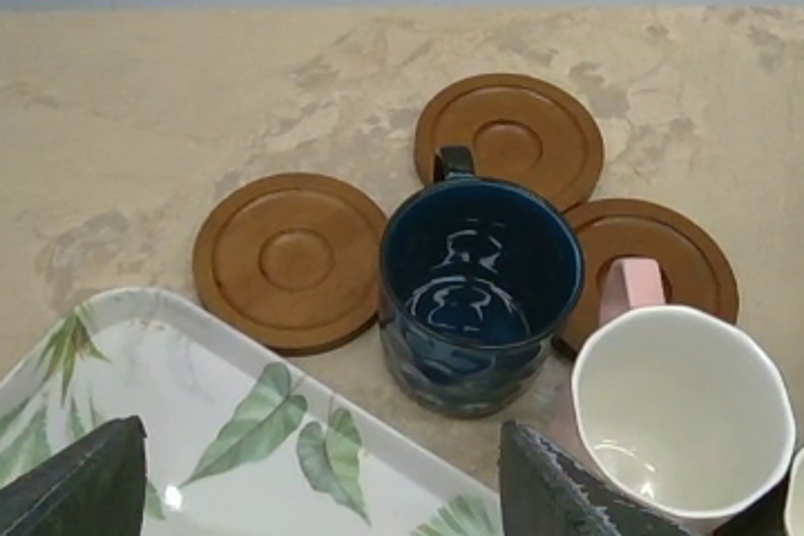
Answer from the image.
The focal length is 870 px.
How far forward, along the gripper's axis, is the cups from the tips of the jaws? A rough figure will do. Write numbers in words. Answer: Twelve centimetres
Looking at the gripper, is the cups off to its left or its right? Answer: Right
